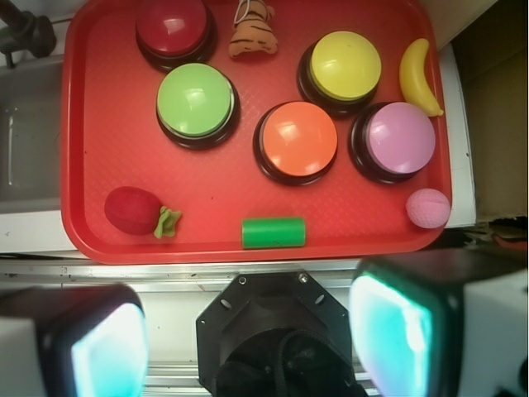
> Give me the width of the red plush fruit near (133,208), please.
It measures about 4.2cm.
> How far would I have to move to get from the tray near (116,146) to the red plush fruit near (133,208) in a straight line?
Around 8.2cm, point to point.
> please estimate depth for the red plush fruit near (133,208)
It's roughly 24.6cm from the lens.
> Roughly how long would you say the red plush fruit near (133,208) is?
I'd say 6.7cm.
